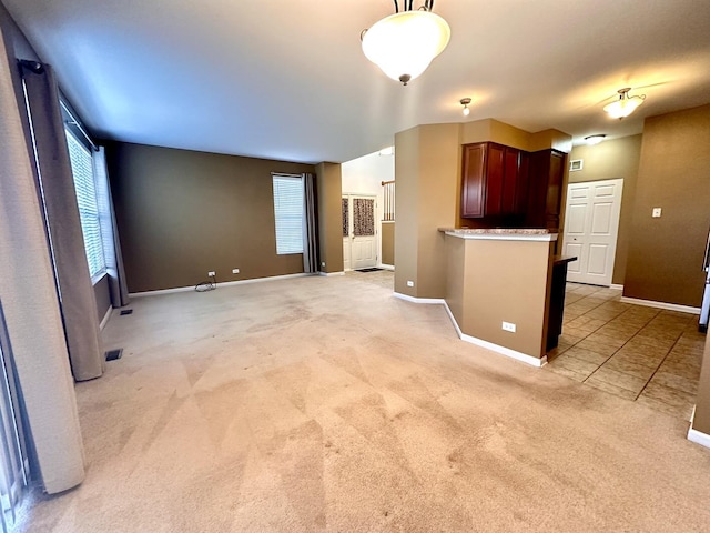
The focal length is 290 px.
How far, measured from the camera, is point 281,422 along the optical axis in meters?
1.87

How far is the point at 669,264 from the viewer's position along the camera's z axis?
410cm

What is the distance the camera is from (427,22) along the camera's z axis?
149 centimetres

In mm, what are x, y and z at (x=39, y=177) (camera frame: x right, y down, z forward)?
(-2278, -645, 2084)

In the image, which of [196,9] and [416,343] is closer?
[196,9]

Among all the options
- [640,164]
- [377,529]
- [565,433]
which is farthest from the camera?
[640,164]

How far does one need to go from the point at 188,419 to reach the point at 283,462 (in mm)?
810

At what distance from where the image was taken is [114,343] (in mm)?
3145

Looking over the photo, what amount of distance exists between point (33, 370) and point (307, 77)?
2887 mm

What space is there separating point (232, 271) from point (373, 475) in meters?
5.37

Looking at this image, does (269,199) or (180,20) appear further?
(269,199)

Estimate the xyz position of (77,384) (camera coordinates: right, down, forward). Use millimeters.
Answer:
(-2248, 956, 2336)

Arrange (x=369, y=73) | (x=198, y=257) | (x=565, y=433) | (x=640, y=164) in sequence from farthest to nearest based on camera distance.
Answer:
(x=198, y=257)
(x=640, y=164)
(x=369, y=73)
(x=565, y=433)

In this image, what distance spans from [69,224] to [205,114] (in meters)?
2.14

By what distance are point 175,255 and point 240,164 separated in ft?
7.18

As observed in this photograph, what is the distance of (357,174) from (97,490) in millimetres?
7517

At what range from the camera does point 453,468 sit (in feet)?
4.94

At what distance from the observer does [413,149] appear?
4391mm

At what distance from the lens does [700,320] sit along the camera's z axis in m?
3.37

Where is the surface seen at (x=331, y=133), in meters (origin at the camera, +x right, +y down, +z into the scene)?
(-0.37, -2.08, 4.52)

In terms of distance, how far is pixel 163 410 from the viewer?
79.3 inches

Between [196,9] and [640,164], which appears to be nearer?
[196,9]

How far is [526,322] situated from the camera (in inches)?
101
